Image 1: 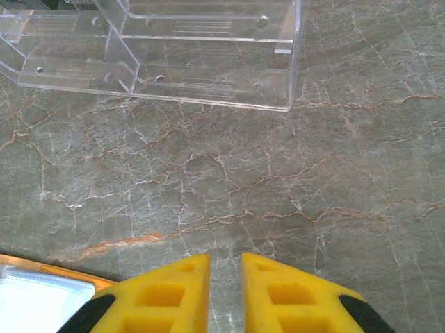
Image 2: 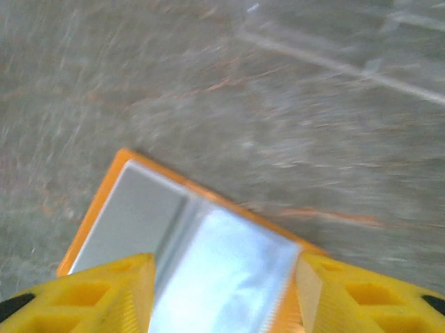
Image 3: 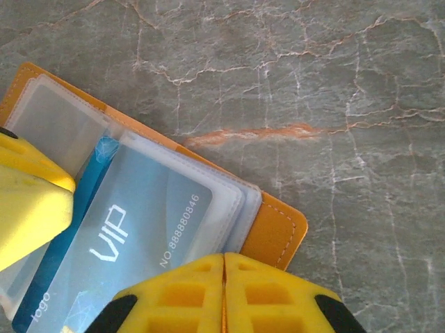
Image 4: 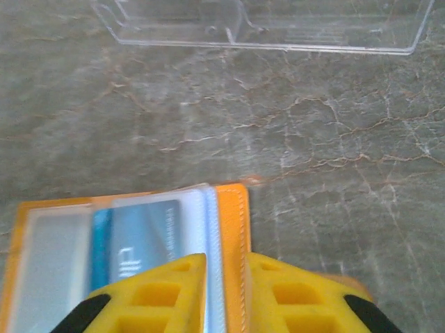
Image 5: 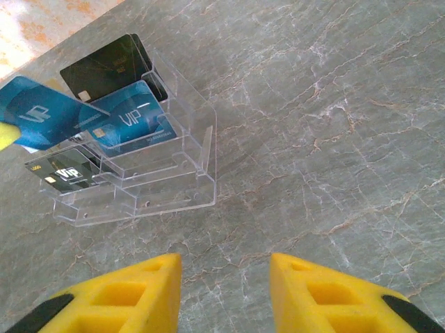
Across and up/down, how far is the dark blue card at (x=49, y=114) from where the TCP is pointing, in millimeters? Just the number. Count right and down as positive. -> (-111, -26)
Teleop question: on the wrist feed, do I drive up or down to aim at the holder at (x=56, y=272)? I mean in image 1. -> down
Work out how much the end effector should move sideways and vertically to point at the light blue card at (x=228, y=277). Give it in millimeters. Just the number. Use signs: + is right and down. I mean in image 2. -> (2, 56)
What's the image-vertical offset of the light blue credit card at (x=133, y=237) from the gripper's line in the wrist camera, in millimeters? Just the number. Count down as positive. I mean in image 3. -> -6
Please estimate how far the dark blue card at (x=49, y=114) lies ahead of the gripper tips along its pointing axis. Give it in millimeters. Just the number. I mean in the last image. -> 97
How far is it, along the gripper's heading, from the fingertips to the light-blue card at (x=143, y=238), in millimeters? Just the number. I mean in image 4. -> 39
